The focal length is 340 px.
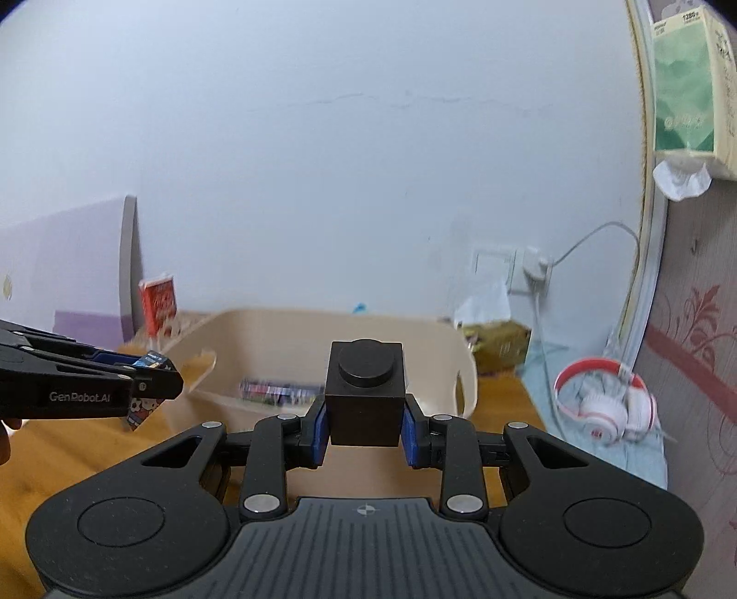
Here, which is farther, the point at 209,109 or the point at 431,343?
the point at 209,109

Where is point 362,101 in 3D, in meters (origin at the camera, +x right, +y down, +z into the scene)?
(-0.004, -0.426, 0.559)

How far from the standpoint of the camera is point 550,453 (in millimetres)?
77

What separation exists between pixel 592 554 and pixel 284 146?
72.0 cm

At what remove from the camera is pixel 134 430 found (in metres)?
0.361

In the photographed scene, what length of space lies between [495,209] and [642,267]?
373 mm

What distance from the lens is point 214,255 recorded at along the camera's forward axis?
2.340 feet

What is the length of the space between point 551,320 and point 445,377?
0.417 m

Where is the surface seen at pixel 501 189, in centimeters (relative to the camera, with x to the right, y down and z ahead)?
(26.3, -25.8, 59.0)

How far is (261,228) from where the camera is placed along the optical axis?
2.227ft

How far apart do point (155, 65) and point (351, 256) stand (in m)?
0.711

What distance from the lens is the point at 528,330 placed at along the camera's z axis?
0.523 metres

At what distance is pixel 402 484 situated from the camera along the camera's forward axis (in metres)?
0.250

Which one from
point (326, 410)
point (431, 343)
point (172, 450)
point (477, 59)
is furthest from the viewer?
point (477, 59)

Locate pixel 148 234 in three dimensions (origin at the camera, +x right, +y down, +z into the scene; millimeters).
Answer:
(-538, -222, 712)

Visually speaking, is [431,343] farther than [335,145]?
No

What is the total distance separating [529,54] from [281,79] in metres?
0.506

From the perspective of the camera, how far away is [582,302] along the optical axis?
644 millimetres

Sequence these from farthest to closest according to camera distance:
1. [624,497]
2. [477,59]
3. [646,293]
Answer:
[646,293]
[477,59]
[624,497]

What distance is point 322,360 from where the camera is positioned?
0.444 metres

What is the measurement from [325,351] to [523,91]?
61.0cm

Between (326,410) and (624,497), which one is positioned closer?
(624,497)

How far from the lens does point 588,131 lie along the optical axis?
509 millimetres
